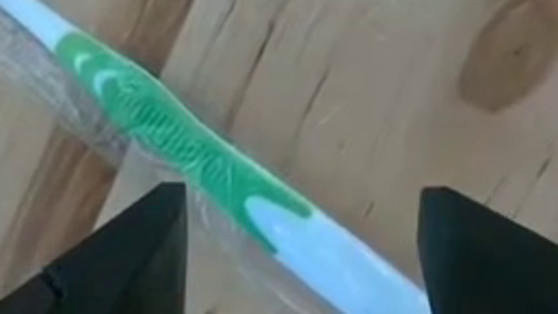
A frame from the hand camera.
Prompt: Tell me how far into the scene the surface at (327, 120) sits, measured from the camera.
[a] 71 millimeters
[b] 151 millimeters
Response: [b]

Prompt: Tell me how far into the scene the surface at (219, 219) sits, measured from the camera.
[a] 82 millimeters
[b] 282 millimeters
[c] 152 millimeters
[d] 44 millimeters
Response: [c]

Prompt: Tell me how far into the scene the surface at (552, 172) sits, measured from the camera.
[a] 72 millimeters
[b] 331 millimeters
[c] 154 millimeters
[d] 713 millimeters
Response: [c]

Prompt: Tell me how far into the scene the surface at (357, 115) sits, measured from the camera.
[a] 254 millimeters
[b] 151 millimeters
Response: [b]

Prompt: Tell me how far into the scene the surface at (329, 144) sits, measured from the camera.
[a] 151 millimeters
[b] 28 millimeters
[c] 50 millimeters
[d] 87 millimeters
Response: [a]

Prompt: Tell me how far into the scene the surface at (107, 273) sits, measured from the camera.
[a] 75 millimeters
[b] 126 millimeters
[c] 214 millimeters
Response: [a]

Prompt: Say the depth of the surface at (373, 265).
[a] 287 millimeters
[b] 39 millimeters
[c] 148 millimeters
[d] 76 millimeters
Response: [c]

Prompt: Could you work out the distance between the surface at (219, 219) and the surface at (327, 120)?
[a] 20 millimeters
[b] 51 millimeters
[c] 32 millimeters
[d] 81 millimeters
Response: [c]

